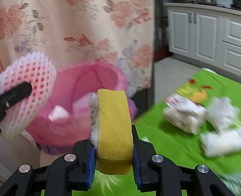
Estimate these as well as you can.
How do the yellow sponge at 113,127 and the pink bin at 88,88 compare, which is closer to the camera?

yellow sponge

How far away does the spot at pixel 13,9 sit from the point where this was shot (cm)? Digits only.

27.4

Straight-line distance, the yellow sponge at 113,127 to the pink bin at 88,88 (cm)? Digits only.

34.9

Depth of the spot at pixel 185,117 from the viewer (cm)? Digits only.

24.4

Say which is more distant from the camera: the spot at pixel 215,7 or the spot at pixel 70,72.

spot at pixel 215,7

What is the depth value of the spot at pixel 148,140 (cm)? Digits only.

26.2

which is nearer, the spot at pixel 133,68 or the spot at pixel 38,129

spot at pixel 38,129

